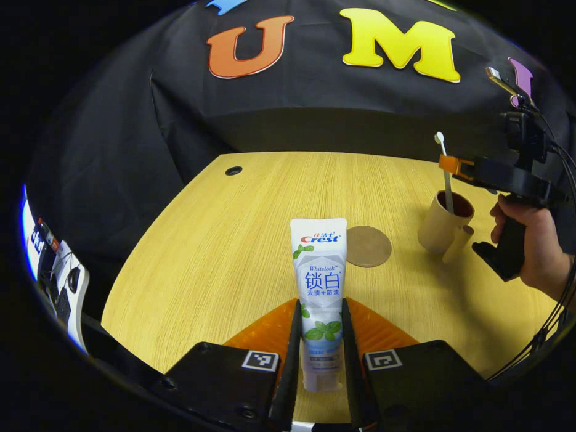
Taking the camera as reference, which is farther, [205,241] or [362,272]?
[205,241]

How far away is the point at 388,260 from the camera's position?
259mm

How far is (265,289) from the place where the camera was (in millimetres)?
251

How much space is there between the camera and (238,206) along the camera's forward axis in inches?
15.70

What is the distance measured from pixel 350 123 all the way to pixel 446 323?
0.58 m

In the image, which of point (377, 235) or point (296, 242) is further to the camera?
point (377, 235)

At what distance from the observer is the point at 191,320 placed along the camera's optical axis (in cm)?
21.7

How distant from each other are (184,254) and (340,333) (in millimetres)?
307

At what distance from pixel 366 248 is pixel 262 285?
0.17 m

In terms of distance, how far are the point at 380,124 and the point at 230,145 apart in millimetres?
493

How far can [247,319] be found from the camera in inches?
8.60

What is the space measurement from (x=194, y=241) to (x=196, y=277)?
8.4 centimetres

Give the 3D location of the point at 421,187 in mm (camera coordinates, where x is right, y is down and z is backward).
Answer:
(322, -85, -391)

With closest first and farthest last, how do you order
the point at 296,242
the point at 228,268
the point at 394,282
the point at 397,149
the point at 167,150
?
the point at 296,242
the point at 394,282
the point at 228,268
the point at 397,149
the point at 167,150

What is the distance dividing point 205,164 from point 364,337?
2.580 feet

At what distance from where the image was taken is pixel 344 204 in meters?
0.37

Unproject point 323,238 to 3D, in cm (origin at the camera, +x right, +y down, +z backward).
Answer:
(2.4, 1.8, -13.2)

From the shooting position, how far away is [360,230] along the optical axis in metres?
0.31

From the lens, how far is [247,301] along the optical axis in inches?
9.47

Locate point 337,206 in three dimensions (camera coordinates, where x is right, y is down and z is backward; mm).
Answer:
(95, -22, -367)

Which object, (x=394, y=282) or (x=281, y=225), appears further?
(x=281, y=225)

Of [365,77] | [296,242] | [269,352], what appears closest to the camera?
[269,352]

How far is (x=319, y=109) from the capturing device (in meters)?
0.48
